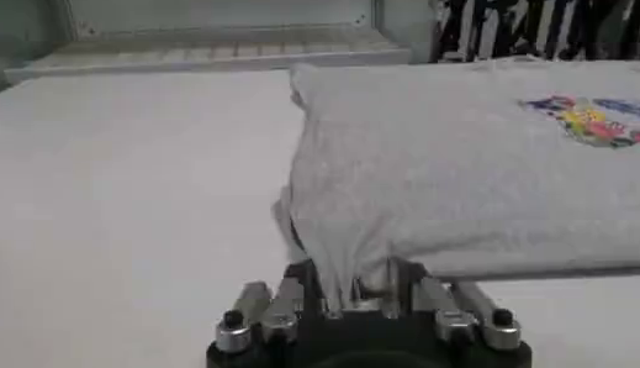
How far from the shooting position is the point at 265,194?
0.290 metres

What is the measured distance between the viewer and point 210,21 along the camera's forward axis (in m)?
1.228

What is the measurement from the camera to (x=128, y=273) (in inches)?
8.86

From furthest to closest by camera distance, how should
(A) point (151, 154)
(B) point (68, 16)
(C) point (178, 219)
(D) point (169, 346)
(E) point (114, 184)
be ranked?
(B) point (68, 16) > (A) point (151, 154) > (E) point (114, 184) > (C) point (178, 219) > (D) point (169, 346)

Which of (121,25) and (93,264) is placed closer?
(93,264)

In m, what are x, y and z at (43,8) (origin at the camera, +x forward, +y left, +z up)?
(1.089, 0.739, 0.470)

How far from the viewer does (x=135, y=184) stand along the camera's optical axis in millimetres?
301

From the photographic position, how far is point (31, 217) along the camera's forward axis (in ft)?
0.885

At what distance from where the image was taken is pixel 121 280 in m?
0.220

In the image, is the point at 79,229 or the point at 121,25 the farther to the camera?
the point at 121,25

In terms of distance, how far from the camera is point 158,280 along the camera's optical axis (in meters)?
0.219

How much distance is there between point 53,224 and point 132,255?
69 millimetres

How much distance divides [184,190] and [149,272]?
8.1 cm

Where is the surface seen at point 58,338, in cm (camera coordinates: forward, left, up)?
(19.0, 12.0, -7.1)

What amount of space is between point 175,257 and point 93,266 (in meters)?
0.045

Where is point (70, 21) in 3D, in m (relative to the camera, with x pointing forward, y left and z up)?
(1.139, 0.697, 0.454)

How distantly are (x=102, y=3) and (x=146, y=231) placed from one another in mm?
1184

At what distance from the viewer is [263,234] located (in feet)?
0.827

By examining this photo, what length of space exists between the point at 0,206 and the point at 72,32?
105.9 cm

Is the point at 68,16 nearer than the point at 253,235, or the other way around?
the point at 253,235

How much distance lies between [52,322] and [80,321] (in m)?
0.013

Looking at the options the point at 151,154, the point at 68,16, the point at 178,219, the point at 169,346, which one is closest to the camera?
the point at 169,346

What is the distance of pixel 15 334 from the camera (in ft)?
0.630
